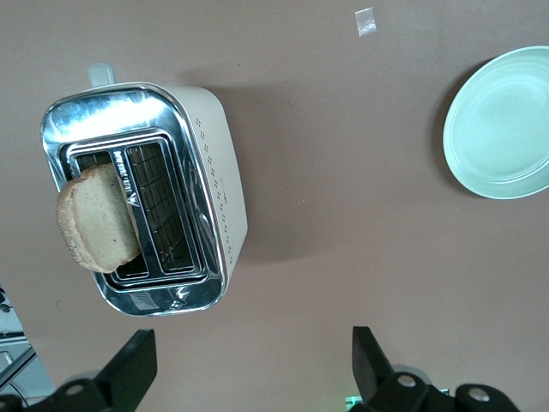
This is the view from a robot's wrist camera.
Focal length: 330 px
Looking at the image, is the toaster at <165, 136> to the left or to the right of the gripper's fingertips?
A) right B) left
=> B
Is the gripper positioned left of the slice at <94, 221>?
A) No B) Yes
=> A
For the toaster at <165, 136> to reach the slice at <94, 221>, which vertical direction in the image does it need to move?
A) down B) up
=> A
